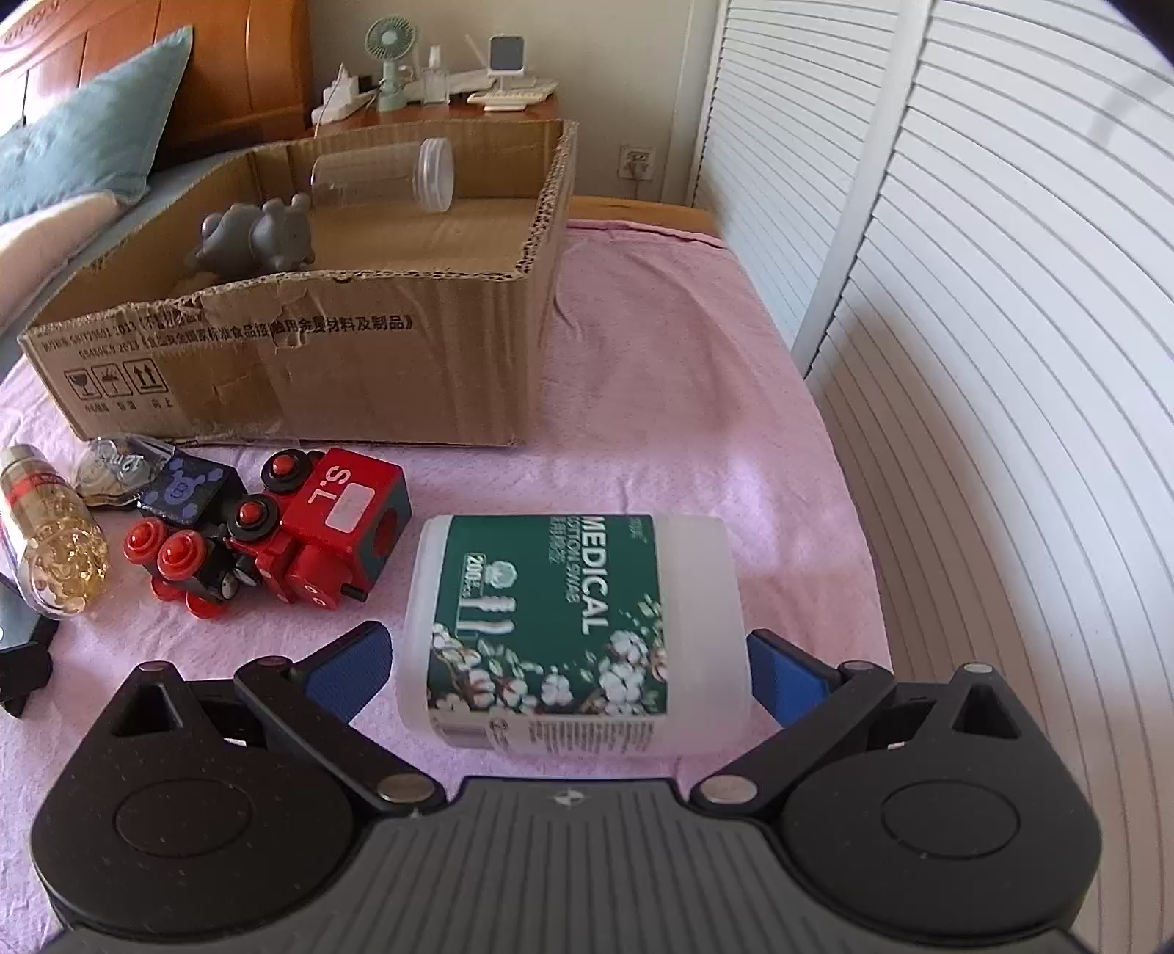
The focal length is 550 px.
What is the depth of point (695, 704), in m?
0.12
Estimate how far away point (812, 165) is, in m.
0.57
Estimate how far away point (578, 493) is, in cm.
20.2
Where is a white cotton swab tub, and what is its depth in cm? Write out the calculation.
Pixel: (566, 624)
Opposite edges: (402, 637), (744, 635)
Size in pixels = sqrt((744 - 402)**2 + (637 - 635)**2) = 342 px
True size ~ 8.2 cm
Distance from the camera = focal length * true size / size in pixels = 550 * 8.2 / 342 = 13.2 cm
